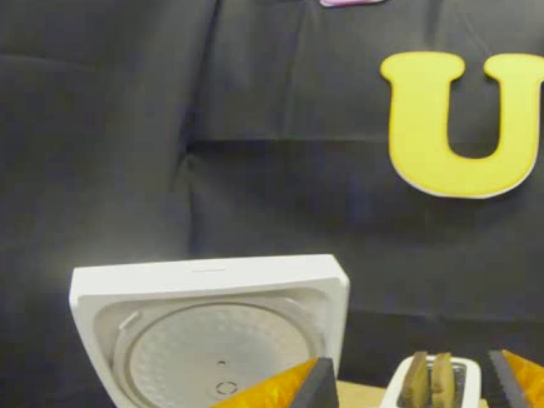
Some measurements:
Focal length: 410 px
depth at the point at x=392, y=94 (metres): 0.77
real distance the point at x=519, y=268 to the point at x=387, y=0 (metres): 0.74
the point at x=513, y=326 camera distance (metres): 0.66
more distant: the point at x=315, y=48 or the point at x=514, y=383: point at x=315, y=48
the point at x=363, y=323 or the point at x=519, y=268 farther away: point at x=363, y=323
